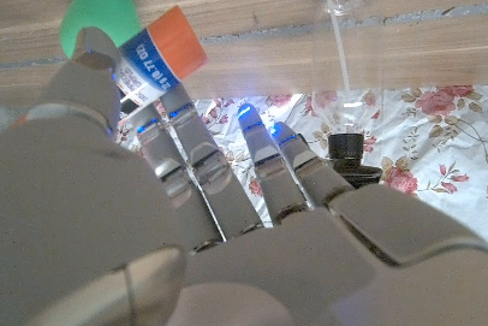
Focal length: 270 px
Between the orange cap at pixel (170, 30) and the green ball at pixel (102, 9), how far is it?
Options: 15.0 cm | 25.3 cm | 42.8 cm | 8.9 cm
15.0 cm
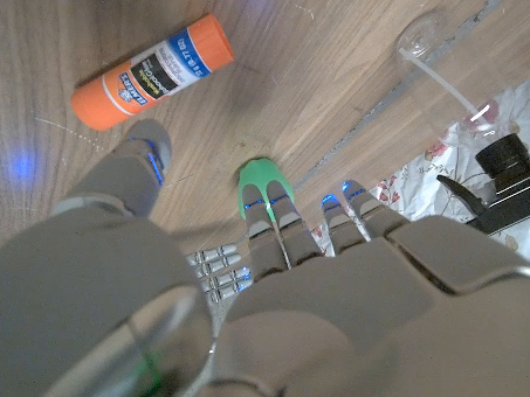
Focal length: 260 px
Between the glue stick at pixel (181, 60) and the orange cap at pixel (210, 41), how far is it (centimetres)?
2.0 cm
